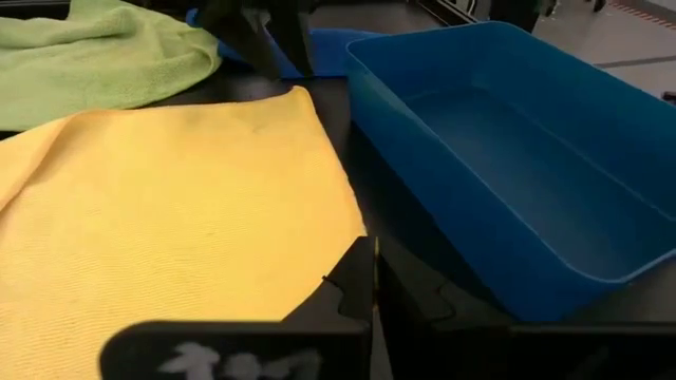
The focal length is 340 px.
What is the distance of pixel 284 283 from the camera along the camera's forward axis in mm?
203

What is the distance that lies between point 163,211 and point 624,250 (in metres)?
0.318

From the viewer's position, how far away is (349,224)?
23.4 cm

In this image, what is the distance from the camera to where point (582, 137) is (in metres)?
0.303

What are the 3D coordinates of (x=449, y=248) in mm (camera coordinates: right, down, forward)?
(73, 37, 227)

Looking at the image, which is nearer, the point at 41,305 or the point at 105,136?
the point at 41,305

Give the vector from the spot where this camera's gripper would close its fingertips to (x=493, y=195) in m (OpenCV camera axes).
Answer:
(0.065, -0.017, 0.059)

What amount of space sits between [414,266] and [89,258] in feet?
0.693

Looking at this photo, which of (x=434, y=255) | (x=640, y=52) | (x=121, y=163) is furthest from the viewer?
(x=640, y=52)

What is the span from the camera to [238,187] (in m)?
0.251

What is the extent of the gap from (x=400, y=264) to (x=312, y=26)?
0.469 metres

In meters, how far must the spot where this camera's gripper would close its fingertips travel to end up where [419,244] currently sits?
0.128

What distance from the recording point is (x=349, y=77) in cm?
29.2

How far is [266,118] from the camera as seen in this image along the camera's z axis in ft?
1.033

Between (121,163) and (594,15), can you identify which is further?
(594,15)

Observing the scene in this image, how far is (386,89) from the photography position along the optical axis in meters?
0.238

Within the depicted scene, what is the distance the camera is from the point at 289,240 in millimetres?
226

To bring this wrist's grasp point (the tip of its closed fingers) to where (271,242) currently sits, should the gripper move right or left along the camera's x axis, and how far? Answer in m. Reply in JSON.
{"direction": "left", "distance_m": 0.054}

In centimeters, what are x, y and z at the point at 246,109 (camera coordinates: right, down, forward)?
(-8.8, -7.9, 32.4)

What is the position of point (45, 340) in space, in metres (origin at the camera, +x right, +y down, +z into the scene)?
(-0.147, 0.074, 0.171)

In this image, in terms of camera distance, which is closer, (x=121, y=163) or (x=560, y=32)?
(x=121, y=163)

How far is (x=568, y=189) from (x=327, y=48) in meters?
0.272

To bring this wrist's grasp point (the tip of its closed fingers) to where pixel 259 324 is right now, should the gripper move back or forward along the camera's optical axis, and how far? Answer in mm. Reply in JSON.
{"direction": "back", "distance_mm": 73}

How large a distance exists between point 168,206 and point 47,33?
332 millimetres

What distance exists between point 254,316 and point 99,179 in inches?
6.50

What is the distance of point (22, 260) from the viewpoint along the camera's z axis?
0.202 metres

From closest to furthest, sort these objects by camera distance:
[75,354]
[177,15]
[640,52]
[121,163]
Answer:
1. [75,354]
2. [121,163]
3. [177,15]
4. [640,52]
